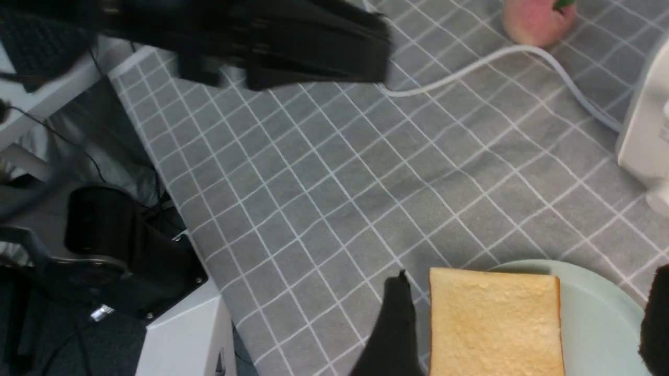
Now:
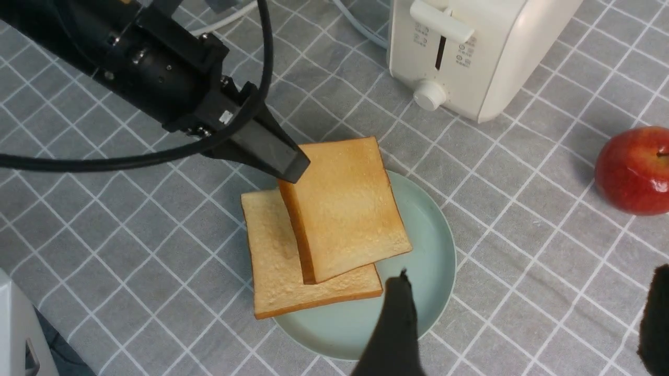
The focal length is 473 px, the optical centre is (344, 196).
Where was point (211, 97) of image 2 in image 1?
moved
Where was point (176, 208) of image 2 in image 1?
[366, 263]
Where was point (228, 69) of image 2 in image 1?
[432, 132]
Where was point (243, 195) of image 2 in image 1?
[432, 269]
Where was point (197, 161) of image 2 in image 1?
[391, 221]
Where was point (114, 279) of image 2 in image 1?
[301, 317]
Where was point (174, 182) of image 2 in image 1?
[367, 237]
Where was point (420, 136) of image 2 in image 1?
[645, 240]
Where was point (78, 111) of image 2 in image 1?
[296, 155]
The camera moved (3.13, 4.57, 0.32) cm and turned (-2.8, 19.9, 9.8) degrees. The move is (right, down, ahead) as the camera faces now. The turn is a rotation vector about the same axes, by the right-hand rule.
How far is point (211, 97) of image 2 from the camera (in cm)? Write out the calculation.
Match in image 1: it moved, so can't triangulate
Estimated depth ≈ 28.8 cm
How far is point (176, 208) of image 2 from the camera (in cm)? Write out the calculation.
Match in image 1: (366, 263)
Lens distortion: small
Without the rotation = (366, 263) rotated by (2.8, -19.9, -9.8) degrees = (208, 251)
Parallax in y = 251 - 208 = 43 px
Pixels from centre = 251 - 196 = 55 px
Depth = (focal length · move down - pixels from centre · move ahead) / parallax = (473 · 4.57 - 55 · 0.32) / 43 = (2161.61 - 17.6) / 43 = 2144.01 / 43 = 49.9 cm
